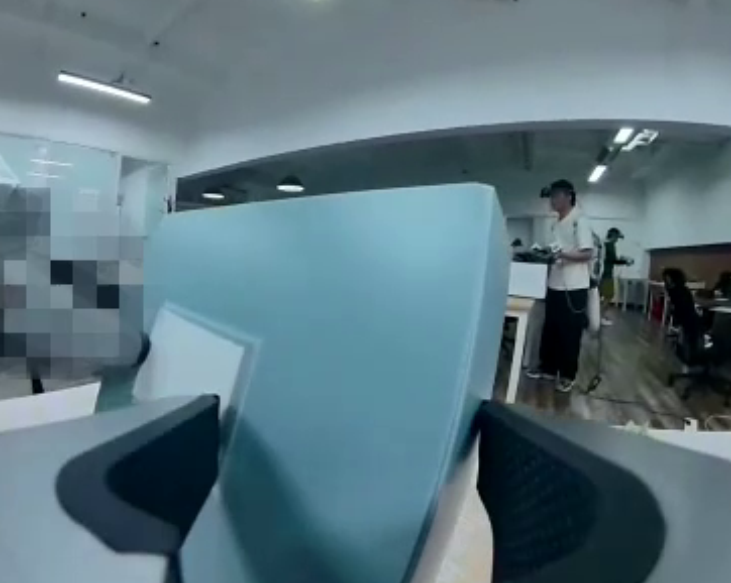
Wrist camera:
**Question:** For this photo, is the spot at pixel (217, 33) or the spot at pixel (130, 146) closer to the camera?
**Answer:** spot at pixel (217, 33)

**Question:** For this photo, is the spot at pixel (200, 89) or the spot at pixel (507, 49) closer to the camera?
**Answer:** spot at pixel (507, 49)

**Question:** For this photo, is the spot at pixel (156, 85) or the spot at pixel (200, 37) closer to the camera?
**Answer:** spot at pixel (200, 37)

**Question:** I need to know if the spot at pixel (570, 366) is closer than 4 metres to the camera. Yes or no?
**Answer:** Yes.

